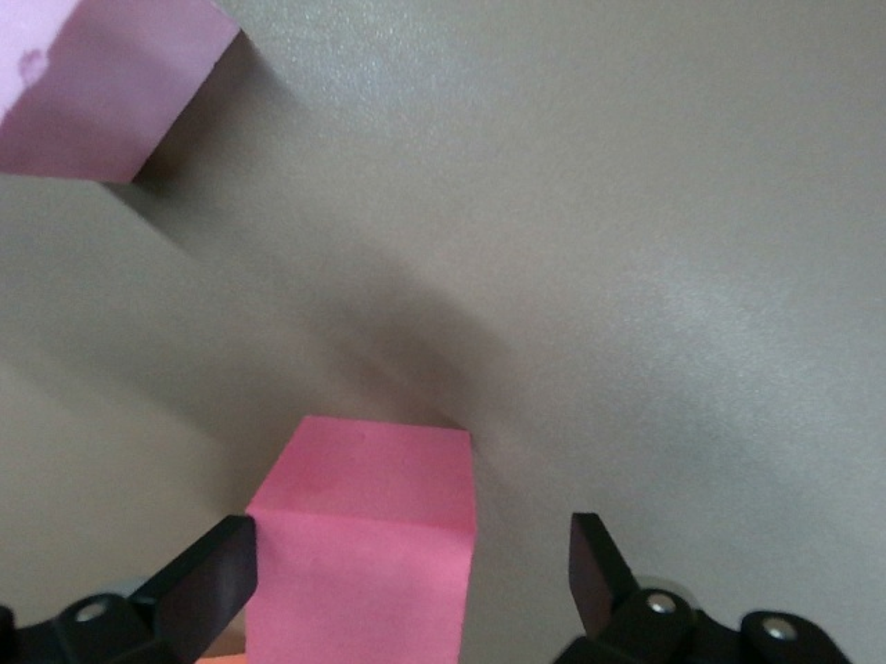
Of the pink cube at (98,83) and the red cube at (368,540), how many sit further right in the photo than the red cube at (368,540): one or none? Answer: none
Sweeping your gaze from the left side of the picture, which of the pink cube at (98,83) or the red cube at (368,540) would you notice later? Answer: the red cube
